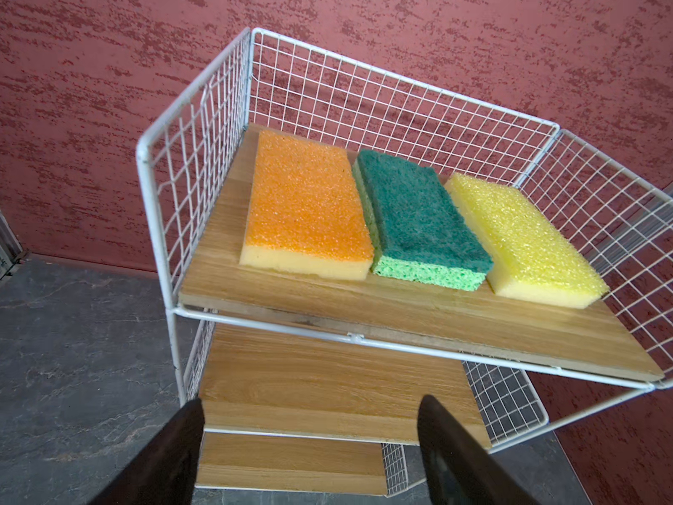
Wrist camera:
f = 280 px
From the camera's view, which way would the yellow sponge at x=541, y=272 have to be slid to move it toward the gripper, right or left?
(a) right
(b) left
(b) left
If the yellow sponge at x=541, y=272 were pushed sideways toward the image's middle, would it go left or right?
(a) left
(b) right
(a) left
